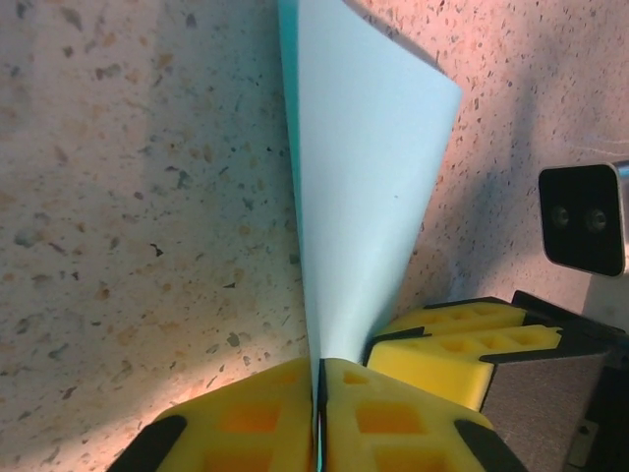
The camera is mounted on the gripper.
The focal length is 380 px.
How far is the speckled table at x=128, y=197 from where the picture was taken? Tell me briefly. Around 7.1 cm.
Distance of the folded paper at x=369, y=197 relative to the spot at x=197, y=324? Tell me briefly. 6.3 cm or so.
how far away is the folded paper at x=369, y=197 from the camera in this shot
Tell me briefly. Somewhere near 12.0 cm.
